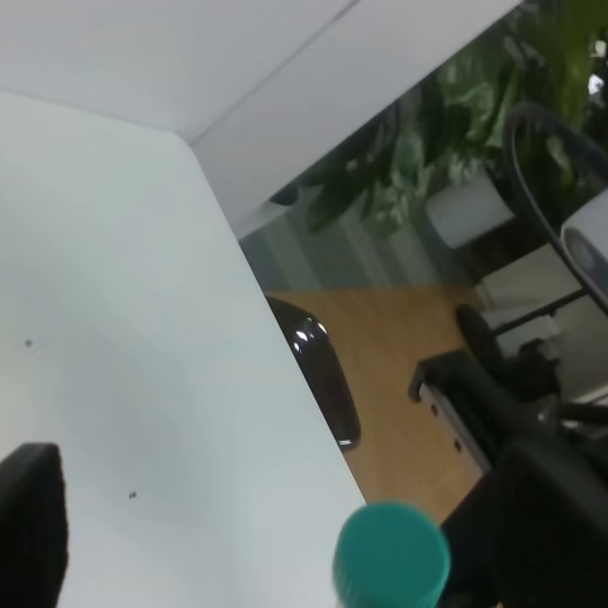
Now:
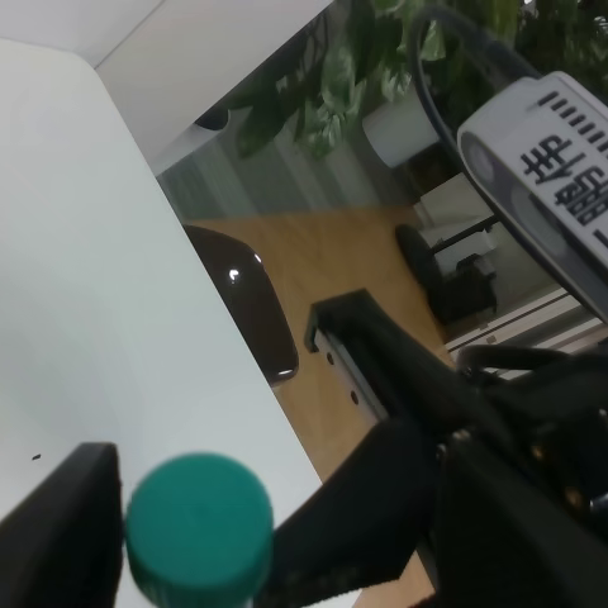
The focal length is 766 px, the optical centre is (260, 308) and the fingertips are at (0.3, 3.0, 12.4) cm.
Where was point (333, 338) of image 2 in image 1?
[437, 391]
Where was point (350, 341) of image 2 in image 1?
[452, 394]
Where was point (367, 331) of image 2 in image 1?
[469, 385]
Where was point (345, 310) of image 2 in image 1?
[448, 366]
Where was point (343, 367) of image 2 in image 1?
[447, 418]
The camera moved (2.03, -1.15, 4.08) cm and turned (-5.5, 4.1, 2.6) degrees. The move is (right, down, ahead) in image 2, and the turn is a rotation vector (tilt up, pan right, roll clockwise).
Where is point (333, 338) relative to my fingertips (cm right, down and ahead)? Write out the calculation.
Match in image 1: (437, 391)
Lens distortion: small
Without the rotation = (437, 391) rotated by (5.5, -4.1, -2.6) degrees = (381, 310)
Parallax in x = 381 - 333 = 48 px
Pixels from centre = 381 - 260 = 121 px
Depth = (focal length * move right - pixels from centre * move ahead) / parallax = (766 * 2.03 - 121 * 4.08) / 48 = (1554.98 - 493.68) / 48 = 1061.3 / 48 = 22.1 cm
Right of the camera = (x - centre x) * depth / focal length = (333 - 260) * 22.1 / 766 = 2.1 cm
Down from the camera = (y - centre y) * depth / focal length = (338 - 308) * 22.1 / 766 = 0.9 cm
From the fingertips = (right, down, depth) - fingertips = (2.1, 0.9, 22.1) - (0.3, 3.0, 12.4) = (1.8, -2.1, 9.7) cm
Is that point where the fingertips would close? no
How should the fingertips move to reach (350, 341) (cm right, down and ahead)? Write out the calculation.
Match in image 1: (452, 394)
Lens distortion: small
Without the rotation = (452, 394) rotated by (5.5, -4.1, -2.6) degrees = (396, 312)
Parallax in x = 396 - 350 = 46 px
Pixels from centre = 396 - 260 = 136 px
Depth = (focal length * move right - pixels from centre * move ahead) / parallax = (766 * 2.03 - 136 * 4.08) / 46 = (1554.98 - 554.88) / 46 = 1000.1 / 46 = 21.7 cm
Right of the camera = (x - centre x) * depth / focal length = (350 - 260) * 21.7 / 766 = 2.5 cm
Down from the camera = (y - centre y) * depth / focal length = (341 - 308) * 21.7 / 766 = 0.9 cm
From the fingertips = (right, down, depth) - fingertips = (2.5, 0.9, 21.7) - (0.3, 3.0, 12.4) = (2.2, -2.1, 9.3) cm
Is that point where the fingertips would close? no
